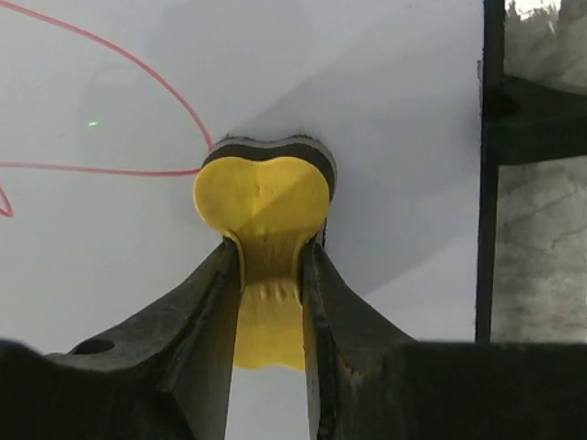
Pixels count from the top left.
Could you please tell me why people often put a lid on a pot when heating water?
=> A lid traps heat and steam, so the water boils faster.
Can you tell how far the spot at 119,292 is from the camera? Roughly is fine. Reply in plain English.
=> Looking through the camera, the spot at 119,292 is about 17 cm away.
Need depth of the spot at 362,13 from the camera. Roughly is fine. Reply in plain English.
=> The spot at 362,13 has a depth from the camera of 13 cm.
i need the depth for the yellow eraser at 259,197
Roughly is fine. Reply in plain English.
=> The camera is separated from the yellow eraser at 259,197 by 13 cm.
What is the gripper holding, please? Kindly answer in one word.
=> Eraser
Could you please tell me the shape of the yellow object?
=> Like a dog bone
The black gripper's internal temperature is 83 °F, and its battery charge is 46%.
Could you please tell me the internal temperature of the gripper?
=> The gripper's internal temperature is 83 °F.
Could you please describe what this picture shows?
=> A black gripper holds a yellow, bone-shaped eraser with a dark underside against a whiteboard that has thin red lines drawn on it.
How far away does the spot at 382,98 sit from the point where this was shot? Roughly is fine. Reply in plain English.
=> The photo places the spot at 382,98 at a depth of 14 cm.
